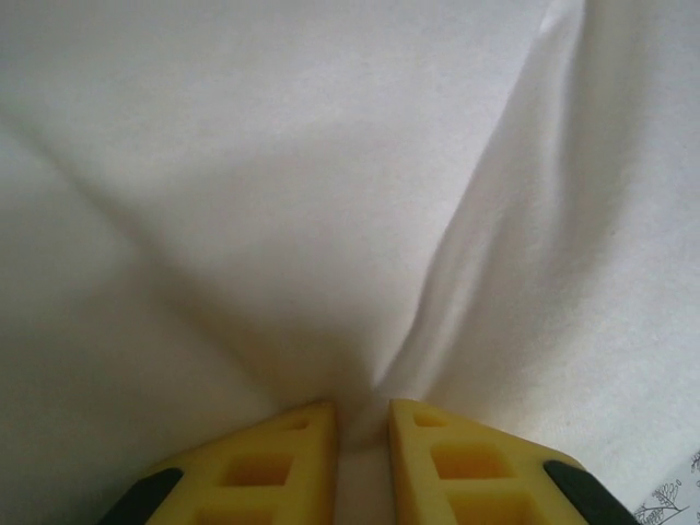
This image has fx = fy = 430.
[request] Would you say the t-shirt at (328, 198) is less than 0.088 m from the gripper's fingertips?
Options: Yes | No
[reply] Yes
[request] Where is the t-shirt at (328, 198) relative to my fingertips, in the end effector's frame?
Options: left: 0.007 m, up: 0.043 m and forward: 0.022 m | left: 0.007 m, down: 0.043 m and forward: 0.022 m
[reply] left: 0.007 m, up: 0.043 m and forward: 0.022 m
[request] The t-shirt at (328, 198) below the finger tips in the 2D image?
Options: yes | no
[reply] no
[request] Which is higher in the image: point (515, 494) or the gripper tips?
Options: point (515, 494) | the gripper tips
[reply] the gripper tips
